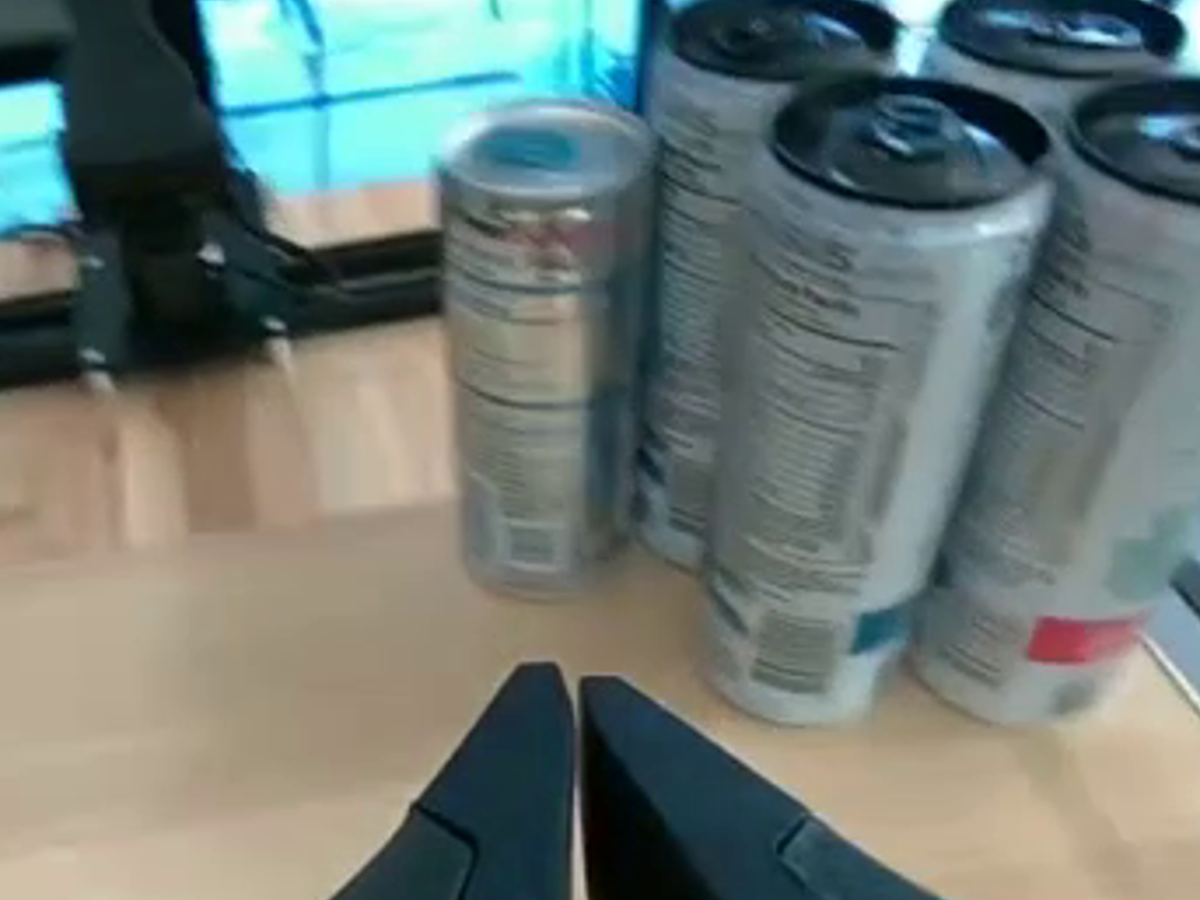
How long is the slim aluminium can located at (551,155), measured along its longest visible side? Approximately 13.6 cm.
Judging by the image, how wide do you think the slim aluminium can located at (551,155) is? Approximately 4.8 cm.
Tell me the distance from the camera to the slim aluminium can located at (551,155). Somewhere near 26.4 cm.
